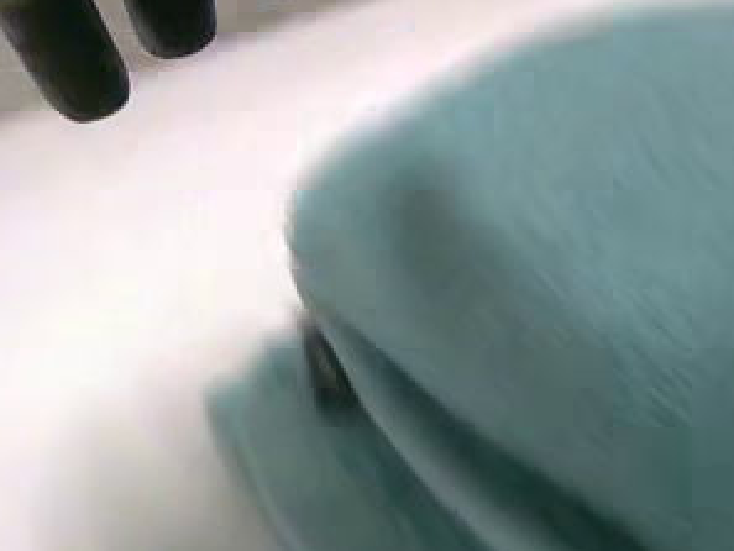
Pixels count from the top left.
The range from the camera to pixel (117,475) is 36.0 cm.
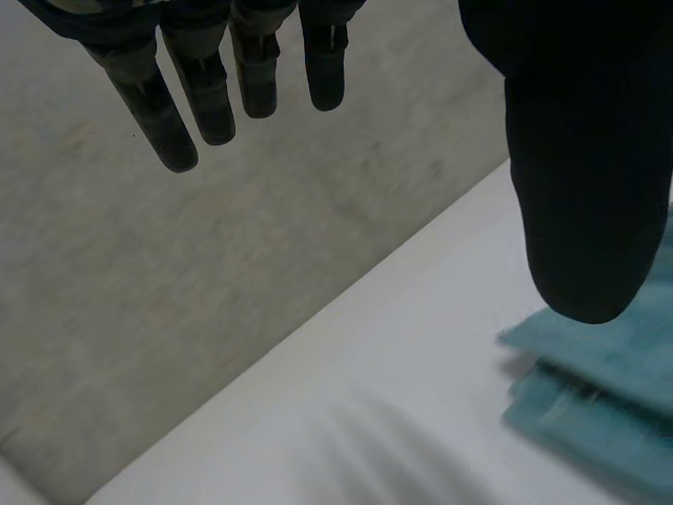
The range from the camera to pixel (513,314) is 38.2 cm.
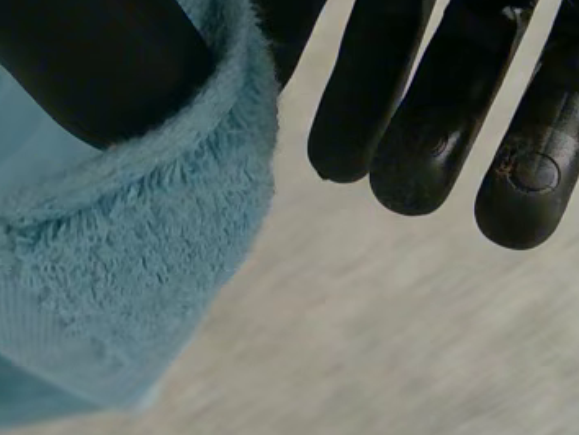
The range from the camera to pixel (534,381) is 63.8 cm.
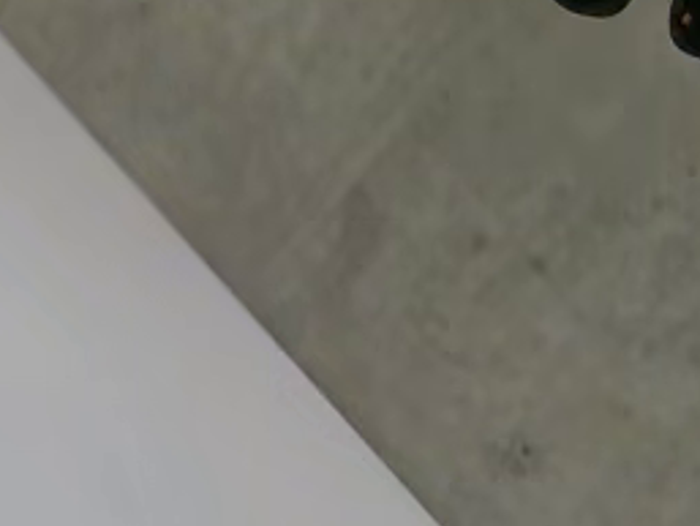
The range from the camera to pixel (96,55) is 82.2 cm.
